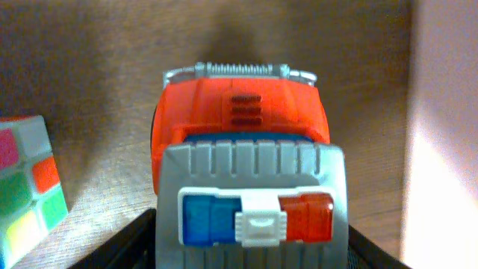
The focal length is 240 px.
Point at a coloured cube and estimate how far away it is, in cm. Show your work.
Location: (33, 211)
Edge pixels: (33, 116), (33, 246)
Size in the image = 246 - 116 = 130 px
True size ≈ 6.1 cm
Depth = focal length × true size / size in the image = 240 × 6.1 / 130 = 11.3 cm
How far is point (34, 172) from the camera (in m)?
0.113
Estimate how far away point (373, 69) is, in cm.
12.3
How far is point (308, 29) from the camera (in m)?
0.118
